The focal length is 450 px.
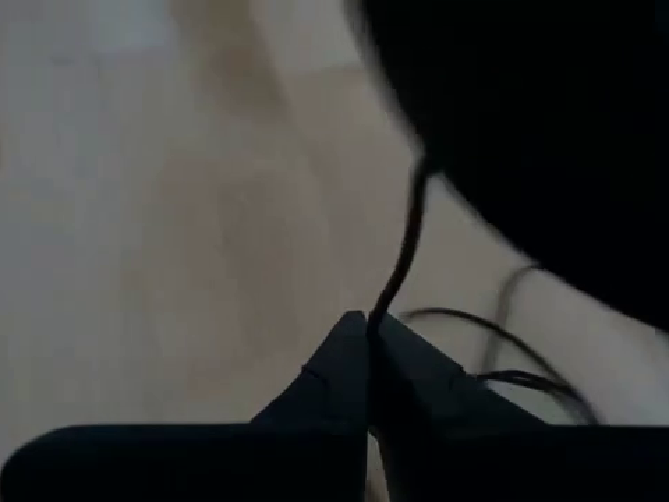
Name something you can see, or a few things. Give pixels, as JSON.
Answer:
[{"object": "cord", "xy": [403, 258]}]

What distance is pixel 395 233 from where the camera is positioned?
19.1 centimetres

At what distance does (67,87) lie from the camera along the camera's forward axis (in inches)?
8.36

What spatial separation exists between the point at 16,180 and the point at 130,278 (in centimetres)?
7.2

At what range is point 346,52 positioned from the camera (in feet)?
0.762

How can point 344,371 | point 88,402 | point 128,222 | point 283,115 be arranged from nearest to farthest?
point 344,371, point 88,402, point 128,222, point 283,115

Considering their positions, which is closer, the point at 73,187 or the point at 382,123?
the point at 73,187

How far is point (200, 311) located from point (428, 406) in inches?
5.01

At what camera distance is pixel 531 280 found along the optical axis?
0.612ft

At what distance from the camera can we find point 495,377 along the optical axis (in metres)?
0.170

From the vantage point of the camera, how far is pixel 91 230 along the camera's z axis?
18.3 centimetres

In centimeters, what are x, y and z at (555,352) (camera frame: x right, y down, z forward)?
(8.5, 3.9, 17.5)

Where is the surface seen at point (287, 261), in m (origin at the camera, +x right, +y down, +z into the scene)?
(-0.019, 0.004, 0.183)

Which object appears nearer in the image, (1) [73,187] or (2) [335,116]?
(1) [73,187]

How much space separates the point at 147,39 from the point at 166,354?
0.163 meters

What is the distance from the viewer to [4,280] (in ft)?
0.565

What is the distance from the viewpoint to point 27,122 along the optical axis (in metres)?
0.203

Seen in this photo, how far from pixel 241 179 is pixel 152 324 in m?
0.071
